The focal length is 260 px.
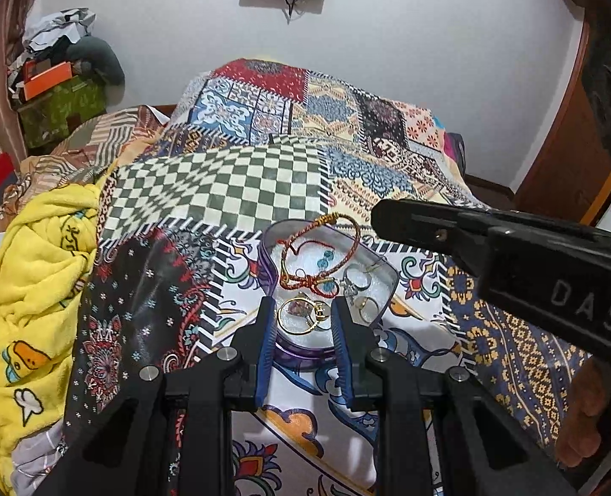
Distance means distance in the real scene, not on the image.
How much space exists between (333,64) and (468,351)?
55.78 inches

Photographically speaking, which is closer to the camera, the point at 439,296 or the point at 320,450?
the point at 320,450

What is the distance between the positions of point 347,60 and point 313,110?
0.874 m

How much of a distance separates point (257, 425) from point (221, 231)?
15.2 cm

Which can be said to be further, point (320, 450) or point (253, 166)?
point (253, 166)

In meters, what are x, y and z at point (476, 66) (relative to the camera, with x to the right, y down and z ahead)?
(1.034, -1.083, 1.026)

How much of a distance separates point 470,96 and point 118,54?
2.143m

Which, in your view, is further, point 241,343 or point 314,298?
point 314,298

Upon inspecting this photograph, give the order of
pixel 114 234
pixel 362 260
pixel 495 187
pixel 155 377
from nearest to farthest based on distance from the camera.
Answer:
pixel 155 377 → pixel 362 260 → pixel 114 234 → pixel 495 187

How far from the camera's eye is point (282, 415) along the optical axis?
0.404 ft

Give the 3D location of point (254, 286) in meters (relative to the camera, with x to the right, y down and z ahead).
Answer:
(-0.037, 0.028, 0.186)

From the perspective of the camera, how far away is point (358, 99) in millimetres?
627

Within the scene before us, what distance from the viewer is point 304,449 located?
0.110 metres

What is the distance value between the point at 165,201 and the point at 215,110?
0.303 meters

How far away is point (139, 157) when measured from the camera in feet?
1.263

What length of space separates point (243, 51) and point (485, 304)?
1441mm

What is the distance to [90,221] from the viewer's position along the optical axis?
279 mm

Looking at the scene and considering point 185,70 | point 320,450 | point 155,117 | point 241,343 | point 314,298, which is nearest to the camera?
point 241,343

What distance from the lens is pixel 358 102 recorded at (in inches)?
24.19

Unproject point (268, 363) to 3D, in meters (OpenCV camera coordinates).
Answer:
(-0.013, 0.042, 0.087)

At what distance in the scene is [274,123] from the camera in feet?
1.688

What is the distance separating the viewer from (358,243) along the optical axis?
0.611ft

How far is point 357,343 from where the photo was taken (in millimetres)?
91
